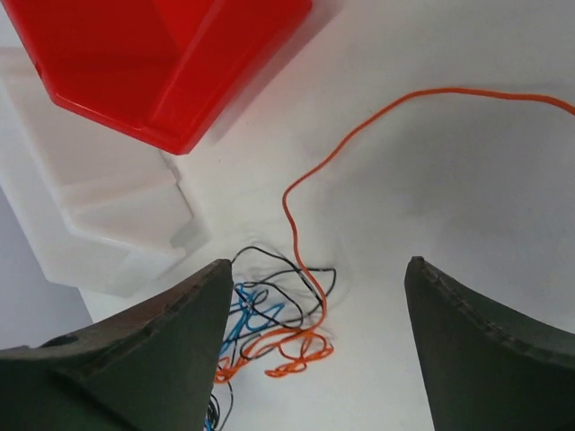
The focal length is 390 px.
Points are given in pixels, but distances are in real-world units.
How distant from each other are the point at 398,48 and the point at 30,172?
0.290m

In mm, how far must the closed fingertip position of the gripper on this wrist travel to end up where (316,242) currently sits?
66

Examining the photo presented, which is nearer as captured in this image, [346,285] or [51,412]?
[51,412]

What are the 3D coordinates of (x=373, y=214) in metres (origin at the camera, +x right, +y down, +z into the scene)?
(0.041, -0.001, 0.182)

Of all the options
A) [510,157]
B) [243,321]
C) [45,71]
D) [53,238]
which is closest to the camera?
[510,157]

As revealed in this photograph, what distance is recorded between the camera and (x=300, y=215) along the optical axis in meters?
0.217

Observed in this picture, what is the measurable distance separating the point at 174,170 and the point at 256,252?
93 millimetres

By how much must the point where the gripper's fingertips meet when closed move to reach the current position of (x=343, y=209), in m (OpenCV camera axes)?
(0.016, -0.022, 0.046)

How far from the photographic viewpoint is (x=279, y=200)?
225 millimetres

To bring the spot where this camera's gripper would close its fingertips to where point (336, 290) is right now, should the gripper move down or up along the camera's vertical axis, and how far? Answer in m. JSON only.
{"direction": "down", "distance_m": 0.023}

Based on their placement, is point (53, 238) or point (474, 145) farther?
point (53, 238)

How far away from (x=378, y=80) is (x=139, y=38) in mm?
142

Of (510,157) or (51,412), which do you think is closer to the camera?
(51,412)

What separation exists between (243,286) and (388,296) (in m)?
0.120

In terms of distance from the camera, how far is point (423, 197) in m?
0.161

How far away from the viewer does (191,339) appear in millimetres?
102

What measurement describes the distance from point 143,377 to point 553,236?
0.136 metres

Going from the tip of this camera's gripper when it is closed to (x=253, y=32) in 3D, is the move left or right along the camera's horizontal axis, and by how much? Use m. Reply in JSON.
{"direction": "left", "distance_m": 0.026}

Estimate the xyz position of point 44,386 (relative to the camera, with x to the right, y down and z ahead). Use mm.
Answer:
(-30, 21, 51)

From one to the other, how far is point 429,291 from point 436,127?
2.79 inches

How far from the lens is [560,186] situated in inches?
4.89

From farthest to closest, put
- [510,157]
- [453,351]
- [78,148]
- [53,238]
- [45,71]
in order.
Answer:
[53,238]
[78,148]
[45,71]
[510,157]
[453,351]

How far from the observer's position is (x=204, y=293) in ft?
0.369

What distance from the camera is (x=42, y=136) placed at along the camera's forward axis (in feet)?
0.803

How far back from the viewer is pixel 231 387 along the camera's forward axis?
338 millimetres

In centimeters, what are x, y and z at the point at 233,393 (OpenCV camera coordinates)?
(-4.6, 15.4, 33.8)

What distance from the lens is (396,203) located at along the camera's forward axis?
0.563 ft
